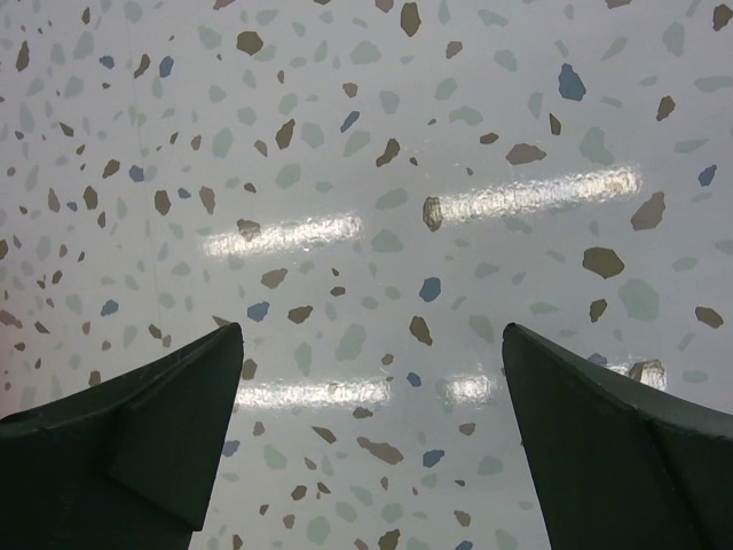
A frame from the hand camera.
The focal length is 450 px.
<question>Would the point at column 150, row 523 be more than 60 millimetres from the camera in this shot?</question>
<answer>Yes</answer>
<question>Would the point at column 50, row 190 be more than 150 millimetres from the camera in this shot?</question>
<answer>Yes</answer>
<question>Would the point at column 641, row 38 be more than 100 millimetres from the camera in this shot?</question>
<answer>Yes</answer>
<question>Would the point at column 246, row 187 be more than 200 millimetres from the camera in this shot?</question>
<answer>Yes</answer>
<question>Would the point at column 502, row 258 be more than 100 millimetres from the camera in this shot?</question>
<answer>Yes</answer>
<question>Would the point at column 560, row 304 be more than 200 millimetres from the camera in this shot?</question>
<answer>Yes</answer>
